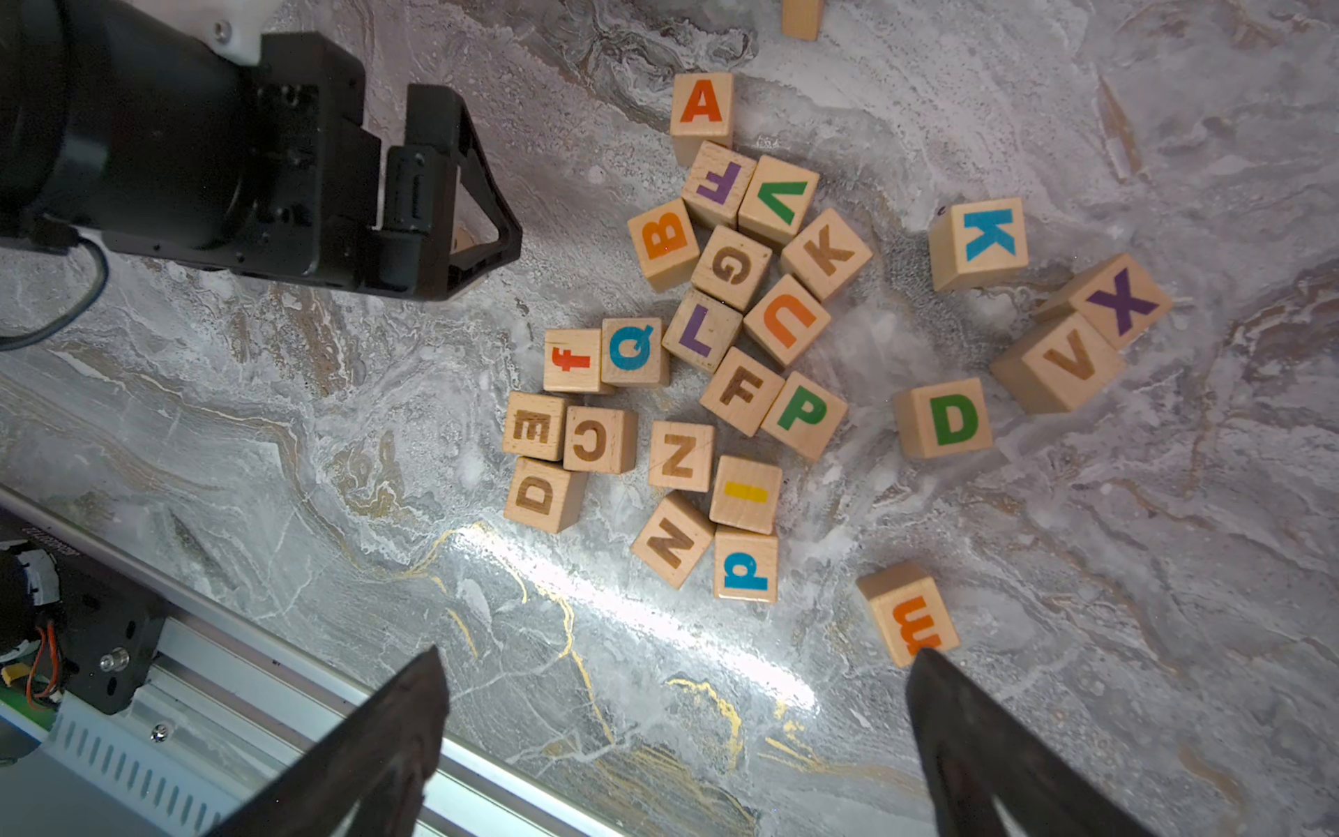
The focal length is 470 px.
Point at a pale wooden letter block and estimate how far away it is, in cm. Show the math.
Pixel: (899, 591)
Edges: (879, 626), (941, 598)
Apparent size = √((941 - 879)² + (626 - 598)²) = 68 px
Actual size ≈ 2.9 cm
Depth = focal length × actual size / apparent size = 470 × 2.9 / 68 = 20.0 cm
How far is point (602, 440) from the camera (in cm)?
23.1
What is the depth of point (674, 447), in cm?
22.5
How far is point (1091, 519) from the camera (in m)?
0.223
